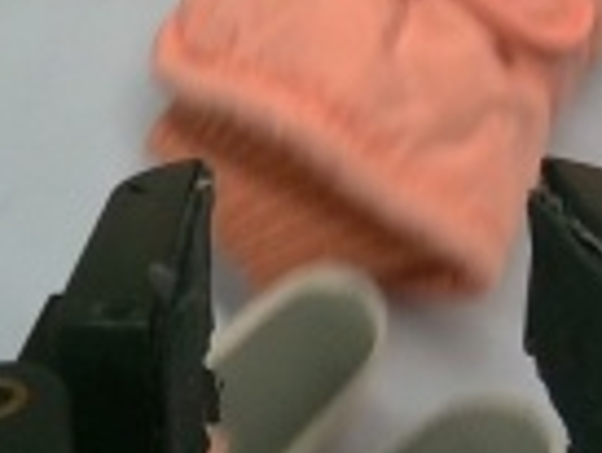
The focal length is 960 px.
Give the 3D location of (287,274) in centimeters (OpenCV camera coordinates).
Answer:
(-0.3, 0.9, 18.6)

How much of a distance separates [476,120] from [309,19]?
1.44 inches

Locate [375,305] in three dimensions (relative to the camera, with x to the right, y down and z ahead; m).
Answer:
(0.014, 0.015, 0.184)

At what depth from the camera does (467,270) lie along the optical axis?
17.7 cm

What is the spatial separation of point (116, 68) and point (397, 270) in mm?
101

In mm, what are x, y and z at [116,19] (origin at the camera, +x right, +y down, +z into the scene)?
(-49, -55, 250)

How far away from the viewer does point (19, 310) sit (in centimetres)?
21.1

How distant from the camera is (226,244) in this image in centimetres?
18.9

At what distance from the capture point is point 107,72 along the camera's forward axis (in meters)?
0.242

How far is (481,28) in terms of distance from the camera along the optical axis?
185 mm

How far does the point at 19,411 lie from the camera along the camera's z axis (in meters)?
0.068

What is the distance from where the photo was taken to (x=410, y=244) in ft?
0.590

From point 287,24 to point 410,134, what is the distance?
3.1cm

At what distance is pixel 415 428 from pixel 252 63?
2.98 inches

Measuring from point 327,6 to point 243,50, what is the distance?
0.059 feet

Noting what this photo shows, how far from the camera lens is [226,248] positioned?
18.9 centimetres

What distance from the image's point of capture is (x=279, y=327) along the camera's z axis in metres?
0.182

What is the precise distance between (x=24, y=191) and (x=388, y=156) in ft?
0.320
